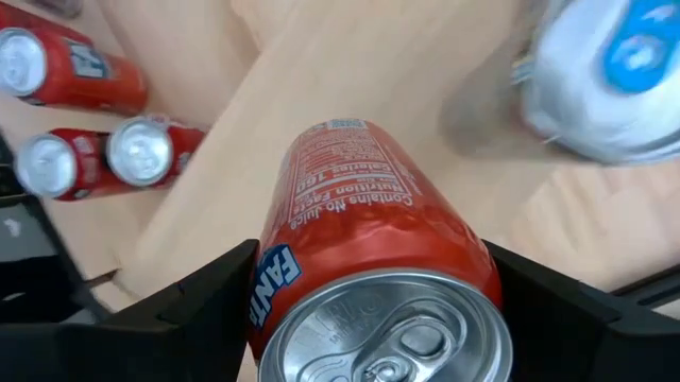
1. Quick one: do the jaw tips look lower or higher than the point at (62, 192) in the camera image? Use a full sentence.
The jaw tips are lower in the camera image.
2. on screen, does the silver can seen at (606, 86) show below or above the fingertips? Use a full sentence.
In the picture, the silver can seen at (606, 86) is above the fingertips.
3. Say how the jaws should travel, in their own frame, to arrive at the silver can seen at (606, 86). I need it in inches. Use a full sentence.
I can touch the silver can seen at (606, 86) with my fingertips by moving 2.2 in right, 2.0 in up and 0.3 in back.
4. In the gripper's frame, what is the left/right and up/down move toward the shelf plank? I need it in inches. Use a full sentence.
Aligning the claw with the shelf plank in the end effector's frame takes 0.1 in left and 2.0 in up.
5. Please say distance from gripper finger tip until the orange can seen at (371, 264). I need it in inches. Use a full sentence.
From the fingertips, the distance to the orange can seen at (371, 264) comes to 1.6 in.
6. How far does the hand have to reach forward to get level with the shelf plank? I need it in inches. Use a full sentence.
Counting only the direction the gripper points, the shelf plank is ahead of the jaw tips by 5.5 in.
